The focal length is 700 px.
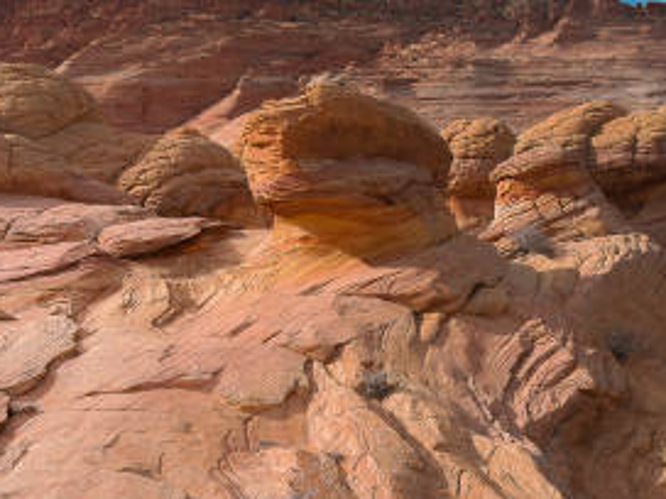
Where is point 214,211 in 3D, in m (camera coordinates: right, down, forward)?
(-2.71, -0.82, 17.96)

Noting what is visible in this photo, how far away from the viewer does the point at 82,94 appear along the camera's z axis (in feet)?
83.1

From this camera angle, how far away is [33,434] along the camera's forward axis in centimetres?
625

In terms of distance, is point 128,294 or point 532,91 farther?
point 532,91

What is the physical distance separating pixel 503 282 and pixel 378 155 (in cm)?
232

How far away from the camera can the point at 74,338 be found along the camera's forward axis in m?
8.45

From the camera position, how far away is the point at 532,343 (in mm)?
8388

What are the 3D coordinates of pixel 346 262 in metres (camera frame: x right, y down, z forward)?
(0.22, 0.20, 9.16)

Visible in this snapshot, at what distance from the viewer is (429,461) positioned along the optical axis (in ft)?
20.2

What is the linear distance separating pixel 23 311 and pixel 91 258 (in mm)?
1713

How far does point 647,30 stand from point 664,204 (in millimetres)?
51503

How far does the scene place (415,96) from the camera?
152 ft

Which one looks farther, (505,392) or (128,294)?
(128,294)

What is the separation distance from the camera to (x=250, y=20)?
5237cm

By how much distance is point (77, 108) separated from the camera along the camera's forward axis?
24705mm

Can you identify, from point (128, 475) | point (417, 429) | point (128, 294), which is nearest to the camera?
point (128, 475)

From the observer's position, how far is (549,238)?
12.4m

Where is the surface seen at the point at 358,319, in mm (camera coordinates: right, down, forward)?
(328, 822, 8167)

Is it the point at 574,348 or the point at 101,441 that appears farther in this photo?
the point at 574,348

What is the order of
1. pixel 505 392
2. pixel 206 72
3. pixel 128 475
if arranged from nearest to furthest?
pixel 128 475 < pixel 505 392 < pixel 206 72

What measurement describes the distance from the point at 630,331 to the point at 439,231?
319 centimetres

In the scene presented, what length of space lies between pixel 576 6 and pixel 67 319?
62020 mm

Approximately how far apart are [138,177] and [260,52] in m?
32.7
